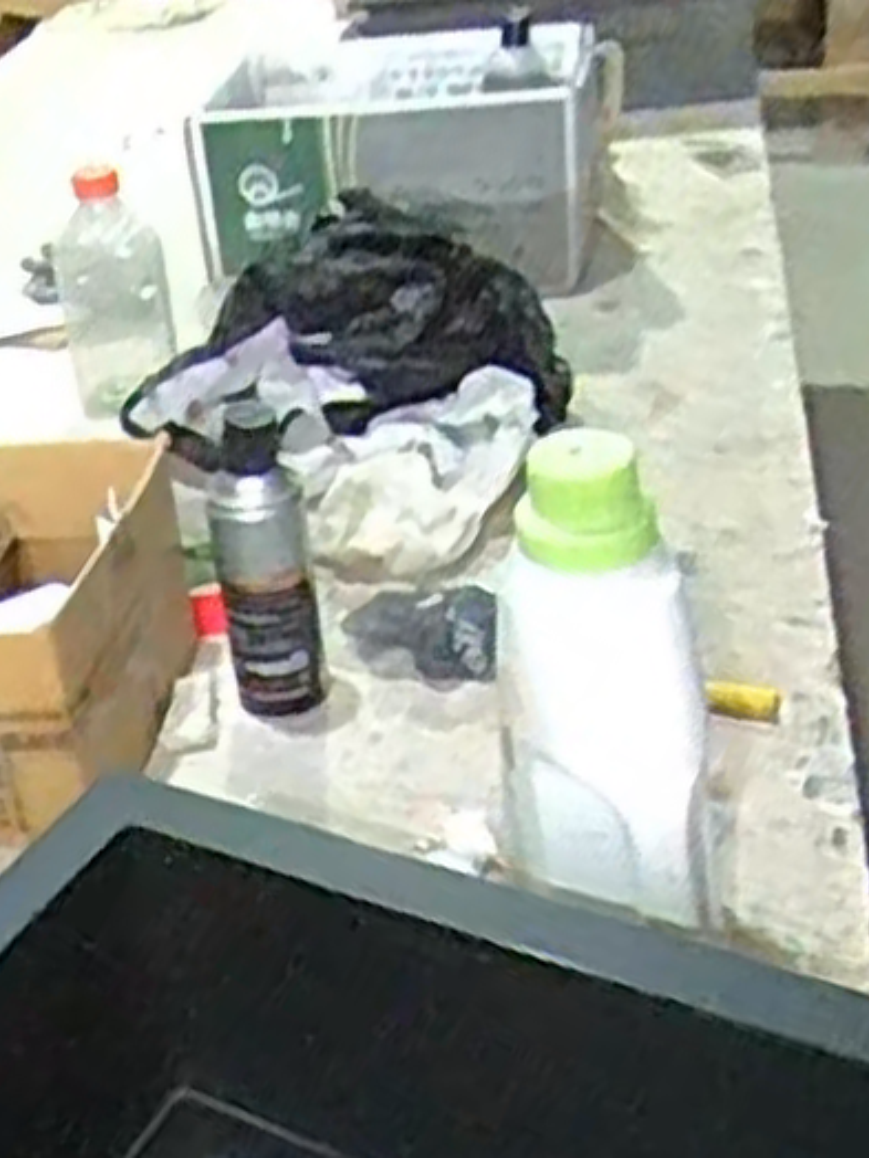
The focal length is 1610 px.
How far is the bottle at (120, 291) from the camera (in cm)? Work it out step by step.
Endpoints: (77, 169), (122, 407)
Real span ≈ 21.3 cm
Apparent span = sqrt((122 - 77)^2 + (407 - 169)^2) = 242 px
Distance from the camera = focal length * real span / apparent span = 1610 * 21.3 / 242 = 141.7 cm
